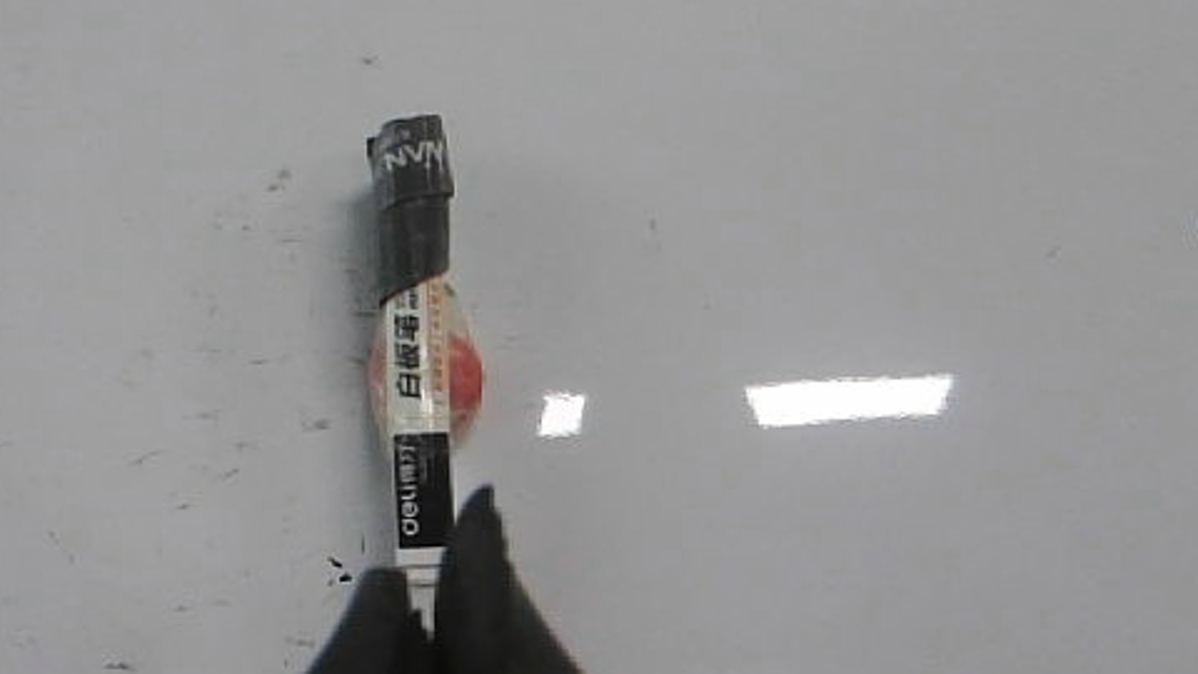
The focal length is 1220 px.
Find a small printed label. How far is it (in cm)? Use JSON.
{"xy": [423, 468], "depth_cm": 30.1}
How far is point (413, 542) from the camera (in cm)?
30.1
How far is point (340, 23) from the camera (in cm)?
34.2
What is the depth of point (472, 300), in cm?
33.2
